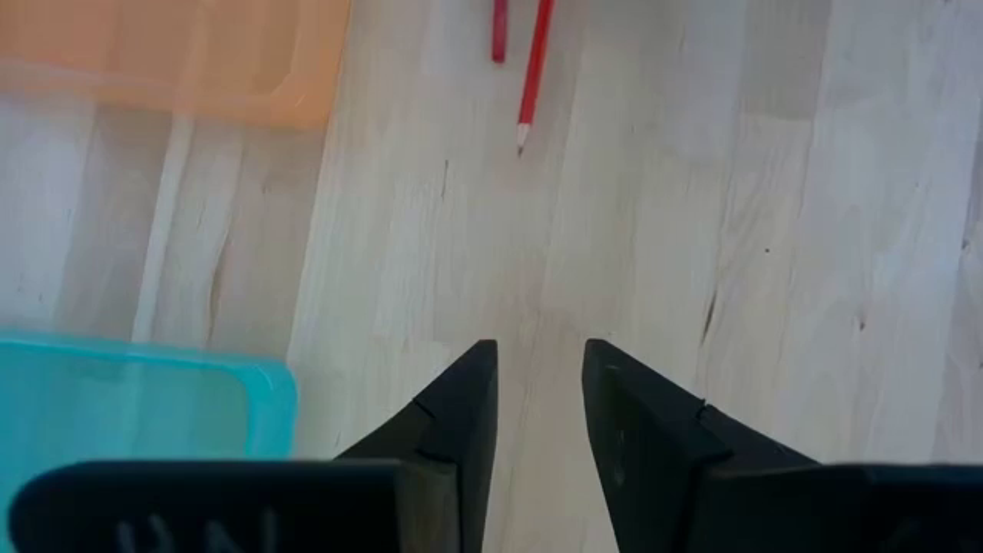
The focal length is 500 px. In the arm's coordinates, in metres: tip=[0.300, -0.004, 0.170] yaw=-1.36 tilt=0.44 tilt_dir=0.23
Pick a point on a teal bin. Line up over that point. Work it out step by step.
Teal bin: pixel (103, 400)
Where the gripper would land: (517, 343)
Error right in the image ≈ -0.245 m
Error up in the image ≈ -0.033 m
Image right, in the arm's axes = (cos(yaw), sin(yaw)) = (cos(-1.36), sin(-1.36)) = (0.209, -0.978)
Image up, in the arm's axes = (-sin(yaw), cos(yaw)) = (0.978, 0.209)
Move = error right × image right + error up × image up = -0.245 × (0.209, -0.978) + (-0.033) × (0.978, 0.209) = (-0.083, 0.233) m
New position = tip + move = (0.300, -0.004) + (-0.083, 0.233) = (0.217, 0.229) m
Distance to move = √((-0.083)² + 0.233²) = 0.247 m
Already lined up (within 0.02 m)? 0.247 ≥ 0.02, so no
